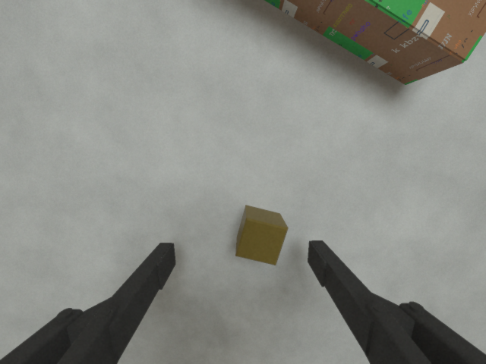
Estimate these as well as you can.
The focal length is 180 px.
### What's the left/right, up/down, in/out move that gets the jaws onto the block seen at column 260, row 235? Reply in plain English.
The fingertips need to go 1.3 cm to the right, 1.5 cm up and 0.3 cm back.

### For alignment with the point at column 140, row 348, is a rightward move of the end effector required? Yes or no?
no

### Advance the TCP 1.2 cm along its approach direction: would it remain short of the point at column 140, row 348? Yes or no?
yes

### Is the point at column 454, row 183 leftward or rightward of the gripper? Reply in plain English.
Right, judging by the image.

